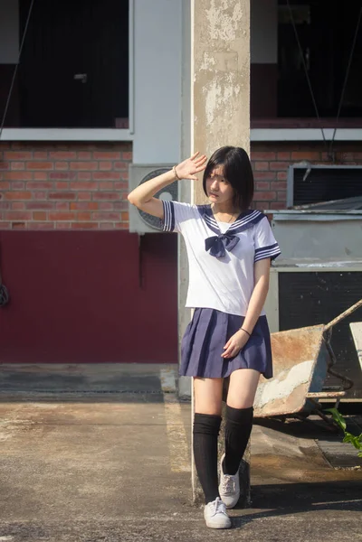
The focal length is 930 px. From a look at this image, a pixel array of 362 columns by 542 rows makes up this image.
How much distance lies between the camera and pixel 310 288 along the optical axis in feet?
22.1

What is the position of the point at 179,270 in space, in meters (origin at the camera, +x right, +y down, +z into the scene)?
(-0.01, 0.00, 7.75)

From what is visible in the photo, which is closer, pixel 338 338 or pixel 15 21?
pixel 338 338

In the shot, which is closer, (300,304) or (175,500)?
(175,500)

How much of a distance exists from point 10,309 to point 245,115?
16.9ft

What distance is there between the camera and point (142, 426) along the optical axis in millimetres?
6789

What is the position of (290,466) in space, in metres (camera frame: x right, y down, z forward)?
(0.68, 1.22, 5.82)

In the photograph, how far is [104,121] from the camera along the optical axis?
1056 cm

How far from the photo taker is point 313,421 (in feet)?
23.2

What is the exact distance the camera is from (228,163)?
4.57 m

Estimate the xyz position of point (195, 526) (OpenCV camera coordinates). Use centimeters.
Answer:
(7, 123, 450)

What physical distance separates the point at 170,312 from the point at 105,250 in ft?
2.97

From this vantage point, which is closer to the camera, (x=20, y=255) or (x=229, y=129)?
(x=229, y=129)

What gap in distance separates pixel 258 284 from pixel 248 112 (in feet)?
2.99

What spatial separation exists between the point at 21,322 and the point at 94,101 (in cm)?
275

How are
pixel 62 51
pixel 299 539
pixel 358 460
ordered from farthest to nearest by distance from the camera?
pixel 62 51 > pixel 358 460 > pixel 299 539

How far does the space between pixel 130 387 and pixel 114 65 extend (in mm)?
3905

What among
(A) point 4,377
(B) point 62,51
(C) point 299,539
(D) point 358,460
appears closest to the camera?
(C) point 299,539

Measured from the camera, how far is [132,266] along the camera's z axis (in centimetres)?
942

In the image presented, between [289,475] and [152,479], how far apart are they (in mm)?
840

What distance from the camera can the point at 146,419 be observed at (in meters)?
7.04

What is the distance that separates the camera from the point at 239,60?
4816mm

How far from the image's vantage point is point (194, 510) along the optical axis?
187 inches
